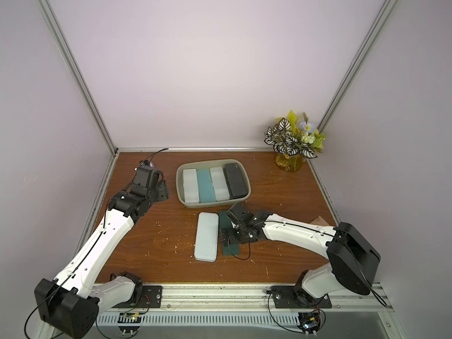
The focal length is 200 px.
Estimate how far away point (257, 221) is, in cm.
61.9
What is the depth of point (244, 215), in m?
0.68
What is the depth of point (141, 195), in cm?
56.9
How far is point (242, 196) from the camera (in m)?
0.96
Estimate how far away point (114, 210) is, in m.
0.50
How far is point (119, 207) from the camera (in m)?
0.52
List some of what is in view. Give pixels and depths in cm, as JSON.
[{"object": "pale blue white pencil case", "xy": [207, 226], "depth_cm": 90.3}, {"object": "grey-green plastic storage box", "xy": [219, 181], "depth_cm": 105.6}, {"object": "dark grey pencil case", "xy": [237, 186], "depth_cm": 101.0}, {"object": "teal ribbed pencil case", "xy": [206, 189], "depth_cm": 103.5}]
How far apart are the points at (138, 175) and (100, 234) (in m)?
0.18
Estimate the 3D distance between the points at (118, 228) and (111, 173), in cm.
75.8
